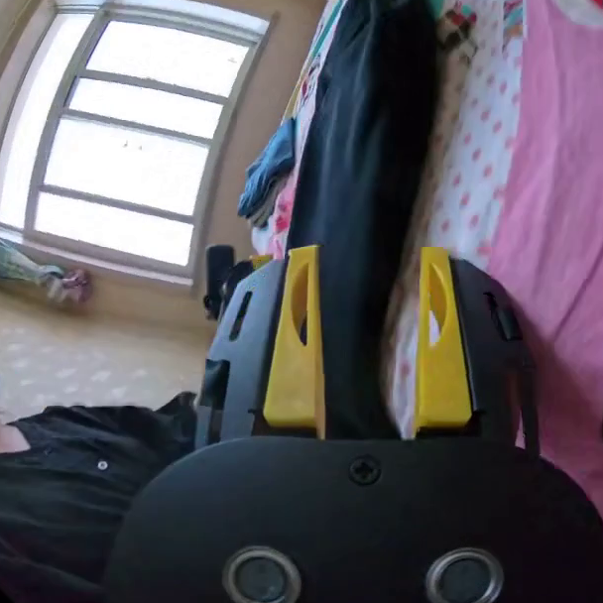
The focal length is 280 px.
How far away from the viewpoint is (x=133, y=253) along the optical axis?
2.082 meters

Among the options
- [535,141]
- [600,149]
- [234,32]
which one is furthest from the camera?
[234,32]

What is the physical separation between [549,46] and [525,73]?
29 millimetres

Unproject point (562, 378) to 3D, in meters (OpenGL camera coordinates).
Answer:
(0.115, -0.041, -0.088)

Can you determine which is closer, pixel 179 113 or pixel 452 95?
pixel 452 95

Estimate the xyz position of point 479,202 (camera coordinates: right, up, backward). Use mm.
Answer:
(114, 63, -148)

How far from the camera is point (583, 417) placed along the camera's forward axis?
0.075 metres

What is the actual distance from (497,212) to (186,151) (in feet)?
7.834

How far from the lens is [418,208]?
21.5 centimetres

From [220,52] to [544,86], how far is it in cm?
268.7

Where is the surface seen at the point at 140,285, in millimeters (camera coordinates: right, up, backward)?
(-1264, 89, -2042)

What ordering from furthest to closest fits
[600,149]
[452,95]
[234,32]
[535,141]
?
1. [234,32]
2. [452,95]
3. [535,141]
4. [600,149]

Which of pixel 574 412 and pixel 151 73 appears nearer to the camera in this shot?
pixel 574 412

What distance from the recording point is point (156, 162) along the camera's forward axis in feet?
6.423

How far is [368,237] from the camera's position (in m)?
0.218

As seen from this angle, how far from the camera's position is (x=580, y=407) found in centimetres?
7.8

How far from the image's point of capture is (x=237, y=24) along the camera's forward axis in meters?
1.586

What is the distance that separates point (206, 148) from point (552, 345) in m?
2.398

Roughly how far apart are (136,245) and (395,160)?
7.939 ft

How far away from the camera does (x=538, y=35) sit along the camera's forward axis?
8.5 centimetres

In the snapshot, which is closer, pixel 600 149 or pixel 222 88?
pixel 600 149

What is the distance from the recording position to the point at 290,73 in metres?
1.700

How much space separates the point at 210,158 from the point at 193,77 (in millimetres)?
775
